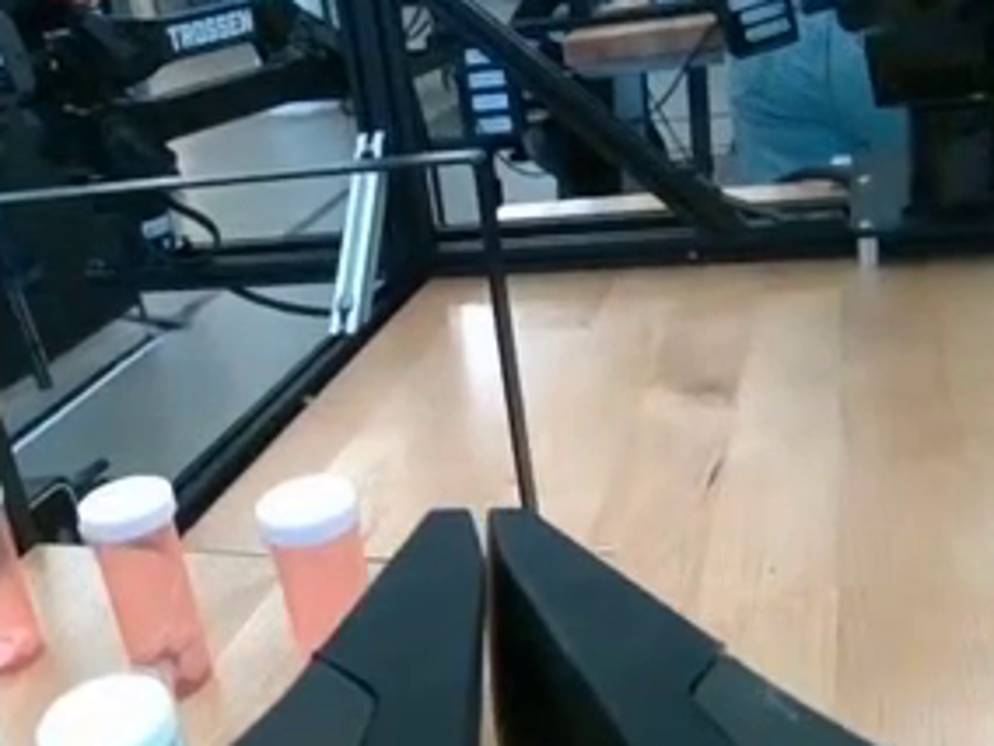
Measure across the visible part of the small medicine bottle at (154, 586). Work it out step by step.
Real size ~ 2.4 cm
Endpoints: (109, 597), (191, 578)
Size in the image = sqrt((191 - 109)**2 + (597 - 578)**2) = 84 px
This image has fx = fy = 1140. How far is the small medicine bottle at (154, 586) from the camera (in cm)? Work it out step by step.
Depth = focal length * real size / size in the image = 1140 * 2.4 / 84 = 32.6 cm
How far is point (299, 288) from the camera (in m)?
0.868
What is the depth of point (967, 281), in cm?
63.5
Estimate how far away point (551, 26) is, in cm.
211.9
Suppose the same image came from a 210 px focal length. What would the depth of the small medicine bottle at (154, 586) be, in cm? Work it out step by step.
Depth = focal length * real size / size in the image = 210 * 2.4 / 84 = 6.0 cm
